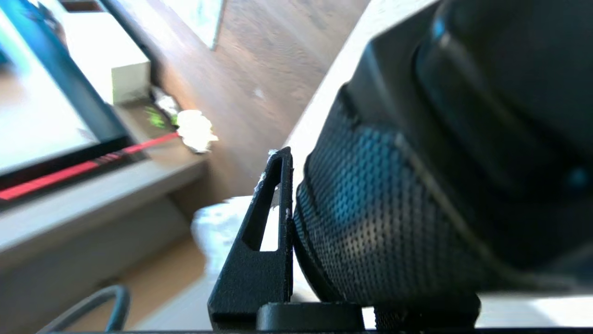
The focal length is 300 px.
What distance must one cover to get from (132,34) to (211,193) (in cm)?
152.3

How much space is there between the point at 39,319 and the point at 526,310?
3039mm

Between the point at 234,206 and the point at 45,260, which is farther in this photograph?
the point at 45,260

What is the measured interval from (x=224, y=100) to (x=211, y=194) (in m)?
1.05

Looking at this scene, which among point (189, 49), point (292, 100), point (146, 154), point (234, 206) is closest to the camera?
point (234, 206)

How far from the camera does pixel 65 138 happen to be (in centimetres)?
209.6

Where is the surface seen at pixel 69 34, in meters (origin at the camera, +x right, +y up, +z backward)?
(-1.715, 1.020, -2.256)

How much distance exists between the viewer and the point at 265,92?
1.78 m

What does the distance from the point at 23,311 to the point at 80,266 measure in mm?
409

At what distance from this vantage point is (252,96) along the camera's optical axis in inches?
73.34

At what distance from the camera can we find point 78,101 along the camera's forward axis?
2.32m

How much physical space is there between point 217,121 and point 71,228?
3.858 feet

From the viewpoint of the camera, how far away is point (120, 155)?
223.6 cm

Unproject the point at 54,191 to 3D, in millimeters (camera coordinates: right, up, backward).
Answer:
(-1547, -152, -1906)

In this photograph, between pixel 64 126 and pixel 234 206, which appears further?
pixel 64 126

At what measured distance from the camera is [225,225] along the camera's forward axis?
74.3cm

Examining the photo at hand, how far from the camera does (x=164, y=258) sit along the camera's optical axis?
9.188ft

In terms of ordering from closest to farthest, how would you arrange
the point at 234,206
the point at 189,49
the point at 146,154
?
the point at 234,206, the point at 189,49, the point at 146,154

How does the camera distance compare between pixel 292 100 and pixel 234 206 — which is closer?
pixel 234 206

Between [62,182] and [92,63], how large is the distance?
2.963 ft

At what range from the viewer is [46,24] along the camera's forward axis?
2.50 meters

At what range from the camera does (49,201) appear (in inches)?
72.37

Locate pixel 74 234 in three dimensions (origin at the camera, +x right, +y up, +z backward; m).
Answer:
(-1.441, -0.432, -1.936)
